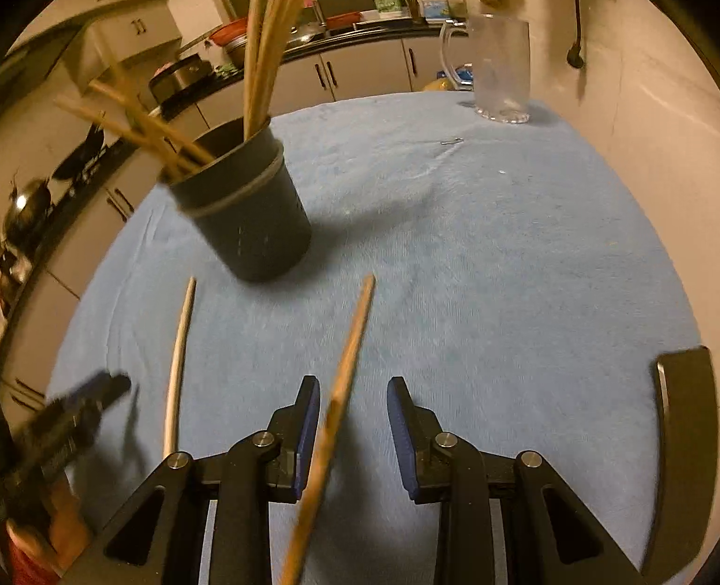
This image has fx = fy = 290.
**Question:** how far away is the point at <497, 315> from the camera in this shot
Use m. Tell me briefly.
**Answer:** Roughly 0.152 m.

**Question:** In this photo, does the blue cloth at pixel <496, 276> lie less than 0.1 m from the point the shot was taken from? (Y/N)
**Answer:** N.

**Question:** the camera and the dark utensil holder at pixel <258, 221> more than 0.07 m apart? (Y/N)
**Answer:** Y.

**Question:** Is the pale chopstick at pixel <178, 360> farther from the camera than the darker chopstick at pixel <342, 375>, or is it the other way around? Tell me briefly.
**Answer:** The pale chopstick is further away.

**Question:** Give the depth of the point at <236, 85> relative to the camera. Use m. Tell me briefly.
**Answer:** It's about 1.064 m away.

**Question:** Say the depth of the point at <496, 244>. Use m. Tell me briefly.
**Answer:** 0.181 m from the camera.

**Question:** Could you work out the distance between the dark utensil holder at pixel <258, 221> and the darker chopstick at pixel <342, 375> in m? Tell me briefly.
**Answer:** About 0.105 m.

